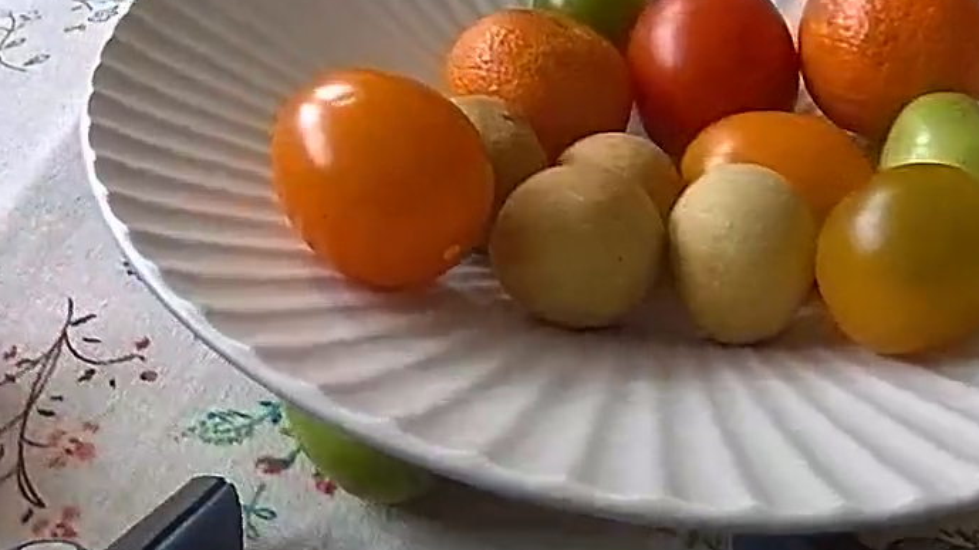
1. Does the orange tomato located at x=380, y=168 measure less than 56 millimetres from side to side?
Yes
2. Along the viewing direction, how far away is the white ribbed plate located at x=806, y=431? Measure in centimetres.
Approximately 13.1 centimetres
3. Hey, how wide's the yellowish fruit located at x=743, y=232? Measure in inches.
Approximately 0.9 inches
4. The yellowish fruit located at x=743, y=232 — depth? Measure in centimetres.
Approximately 15.7 centimetres
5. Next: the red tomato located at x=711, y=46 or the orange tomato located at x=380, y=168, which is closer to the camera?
The orange tomato
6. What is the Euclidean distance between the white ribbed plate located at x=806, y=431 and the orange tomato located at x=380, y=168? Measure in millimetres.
Approximately 69 millimetres
